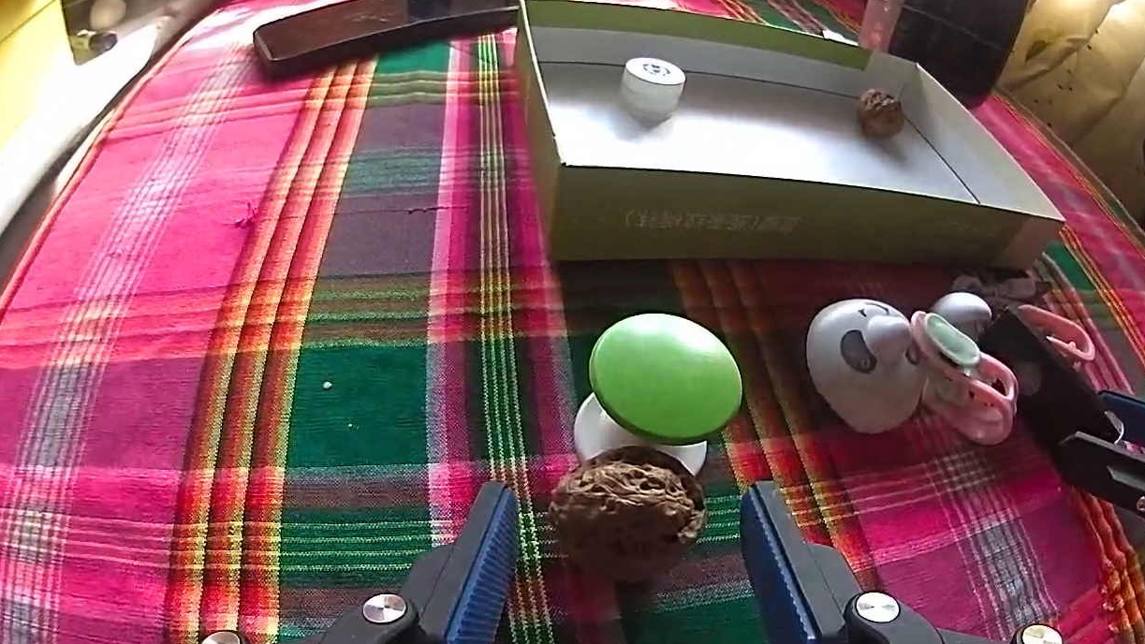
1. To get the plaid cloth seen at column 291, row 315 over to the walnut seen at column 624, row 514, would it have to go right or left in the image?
Right
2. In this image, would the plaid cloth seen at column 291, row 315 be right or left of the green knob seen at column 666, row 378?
Left
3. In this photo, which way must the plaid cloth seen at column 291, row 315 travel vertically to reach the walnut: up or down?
Down
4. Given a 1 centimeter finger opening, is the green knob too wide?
Yes
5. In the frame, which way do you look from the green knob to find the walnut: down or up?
Down
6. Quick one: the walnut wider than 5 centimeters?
No
